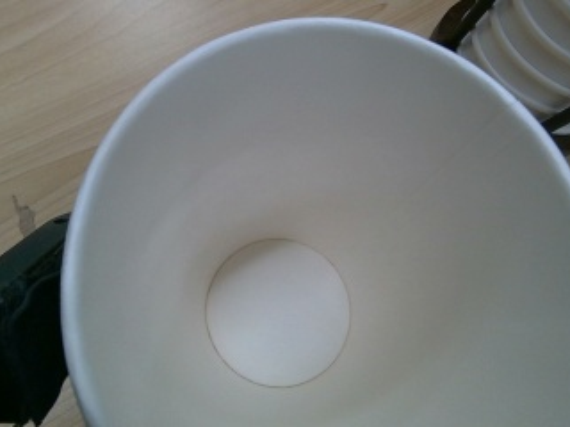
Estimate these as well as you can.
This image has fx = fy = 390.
Who's closer to the camera, the spot at (102, 25) or the spot at (9, 155)? -> the spot at (9, 155)
Tell me how far it is between the spot at (130, 59) and the spot at (9, 155). -> ~7.5cm
Tell which is farther away: the spot at (130, 59) or the spot at (0, 136). -> the spot at (130, 59)
What's the depth to the spot at (68, 128)? -> ~17.5cm
How far from the camera would you say the spot at (75, 175) is? -> ~16.8cm
How far back from the lens is the spot at (66, 27)? -> ~19.3cm
